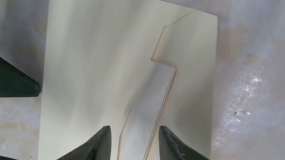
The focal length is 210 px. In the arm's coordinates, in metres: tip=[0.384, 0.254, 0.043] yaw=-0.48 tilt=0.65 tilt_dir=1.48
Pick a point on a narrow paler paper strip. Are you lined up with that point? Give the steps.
Narrow paler paper strip: pixel (144, 129)
Going straight down, the gripper lands at: (143, 118)
Offset right in the picture ≈ 0.001 m
Offset up in the picture ≈ -0.008 m
Picture right, in the arm's axes = (cos(yaw), sin(yaw)) = (cos(-0.48), sin(-0.48)) = (0.887, -0.462)
Picture up, in the arm's axes = (-sin(yaw), cos(yaw)) = (0.462, 0.887)
Move = offset right × picture right + offset up × picture up = 0.001 × (0.887, -0.462) + (-0.008) × (0.462, 0.887) = (-0.003, -0.008) m
Goal = tip + move = (0.384, 0.254) + (-0.003, -0.008) = (0.381, 0.246) m
Length of the move = √((-0.003)² + (-0.008)²) = 0.009 m
Lined up (within 0.02 m)? 0.009 < 0.02, so yes
